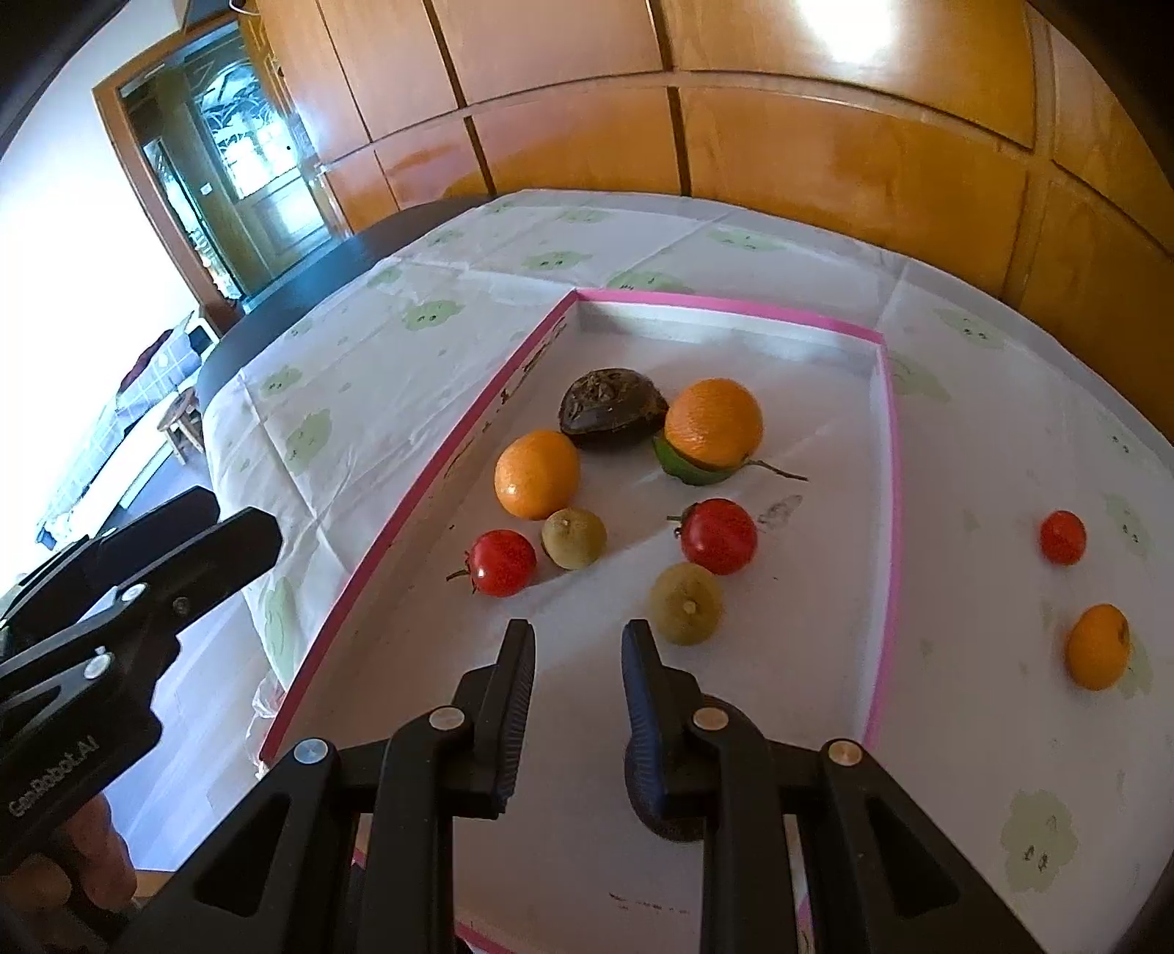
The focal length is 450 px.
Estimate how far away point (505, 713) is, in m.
0.084
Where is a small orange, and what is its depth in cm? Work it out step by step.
Pixel: (536, 475)
Opposite edges: (536, 431), (536, 519)
Apparent size = 519 - 431 = 88 px
Actual size: about 3.6 cm
Distance = focal length * actual size / apparent size = 450 * 3.6 / 88 = 18.4 cm
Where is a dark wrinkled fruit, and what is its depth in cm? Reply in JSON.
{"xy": [613, 405], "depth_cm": 19.5}
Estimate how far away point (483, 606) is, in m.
0.181
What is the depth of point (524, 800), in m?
0.134
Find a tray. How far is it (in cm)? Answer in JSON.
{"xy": [564, 872], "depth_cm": 11.6}
